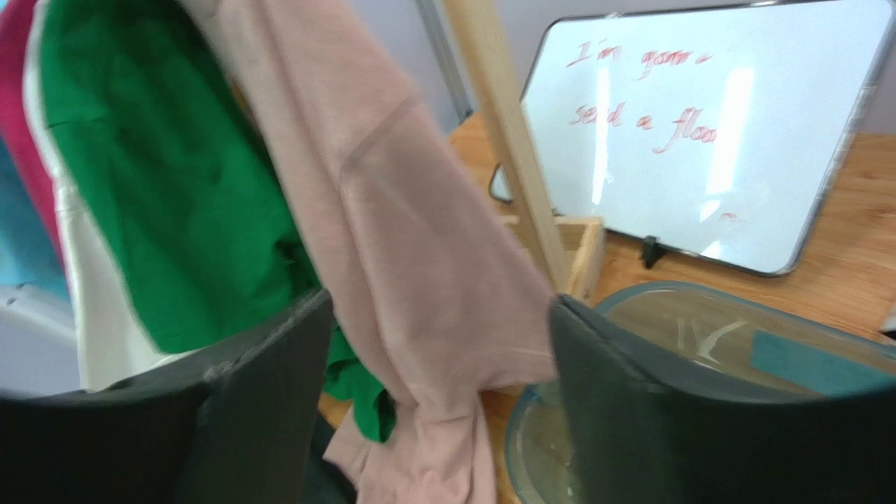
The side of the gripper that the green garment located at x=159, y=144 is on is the left.
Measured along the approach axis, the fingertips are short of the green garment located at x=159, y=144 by 0.17 m.
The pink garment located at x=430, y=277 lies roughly 0.19 m from the fingertips.
